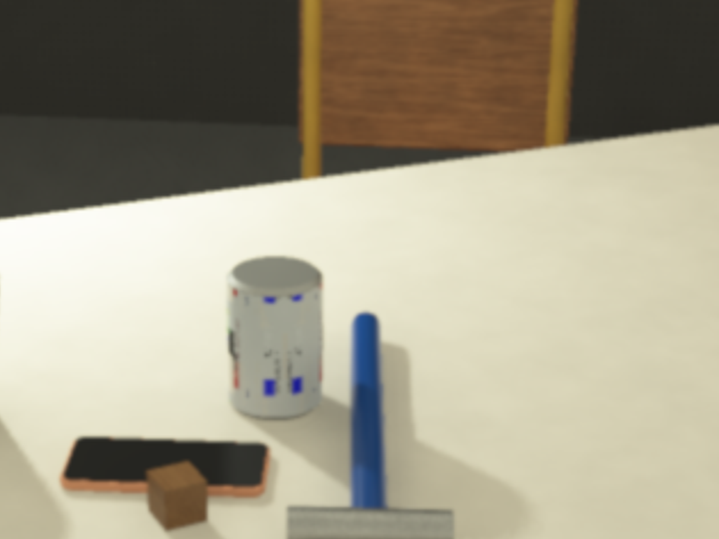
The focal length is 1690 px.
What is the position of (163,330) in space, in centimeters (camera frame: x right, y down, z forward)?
(-16.9, 5.2, 145.0)

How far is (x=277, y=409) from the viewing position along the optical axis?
129.1cm

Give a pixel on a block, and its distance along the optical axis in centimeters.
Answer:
(176, 496), 113.8 centimeters

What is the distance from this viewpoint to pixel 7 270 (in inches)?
61.72

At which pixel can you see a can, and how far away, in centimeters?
(275, 336), 126.8 centimeters

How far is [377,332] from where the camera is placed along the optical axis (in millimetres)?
1404

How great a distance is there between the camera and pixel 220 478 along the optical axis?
119.7cm

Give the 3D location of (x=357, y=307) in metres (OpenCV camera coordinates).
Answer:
(-0.002, 0.033, 1.504)

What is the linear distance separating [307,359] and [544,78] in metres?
1.447

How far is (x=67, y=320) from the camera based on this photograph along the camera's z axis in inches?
57.64

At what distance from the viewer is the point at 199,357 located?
1.401 meters

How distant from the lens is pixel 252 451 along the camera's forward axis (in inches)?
48.67

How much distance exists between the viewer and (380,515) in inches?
44.21

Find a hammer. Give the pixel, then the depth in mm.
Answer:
[368,473], 1174 mm

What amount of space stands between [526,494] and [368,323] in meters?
0.258

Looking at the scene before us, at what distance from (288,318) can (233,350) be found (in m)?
0.056
